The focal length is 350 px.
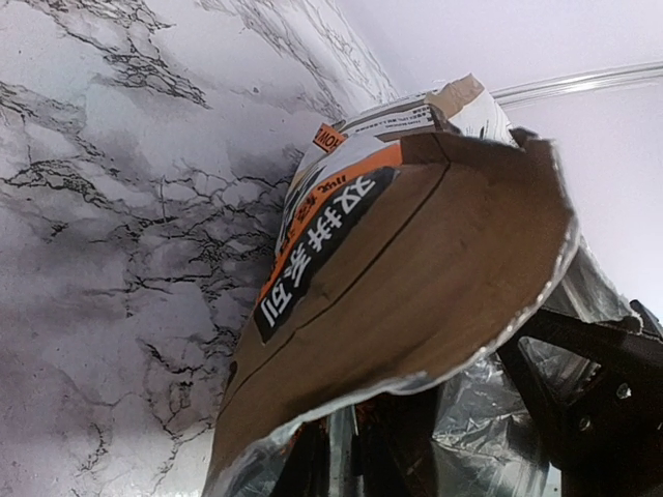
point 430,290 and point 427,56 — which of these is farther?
point 427,56

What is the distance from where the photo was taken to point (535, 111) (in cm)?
67.3

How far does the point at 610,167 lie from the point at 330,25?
0.631 m

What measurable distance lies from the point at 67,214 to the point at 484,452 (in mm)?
201

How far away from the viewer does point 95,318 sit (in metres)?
0.108

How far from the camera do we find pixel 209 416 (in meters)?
0.146

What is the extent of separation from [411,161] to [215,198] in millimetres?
127

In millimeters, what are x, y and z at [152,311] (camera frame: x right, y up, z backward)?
(-78, -24, -133)

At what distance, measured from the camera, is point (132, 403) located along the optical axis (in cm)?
11.3

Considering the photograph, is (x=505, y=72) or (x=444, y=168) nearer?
(x=444, y=168)

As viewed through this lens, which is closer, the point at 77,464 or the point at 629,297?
the point at 77,464

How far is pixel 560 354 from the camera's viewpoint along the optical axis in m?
0.118

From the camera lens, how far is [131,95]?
5.24 inches

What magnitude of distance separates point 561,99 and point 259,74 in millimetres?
745

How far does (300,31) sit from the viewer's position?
30.5cm

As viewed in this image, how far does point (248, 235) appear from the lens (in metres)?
0.197

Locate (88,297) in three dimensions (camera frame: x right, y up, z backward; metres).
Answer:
(-0.093, -0.016, -0.107)
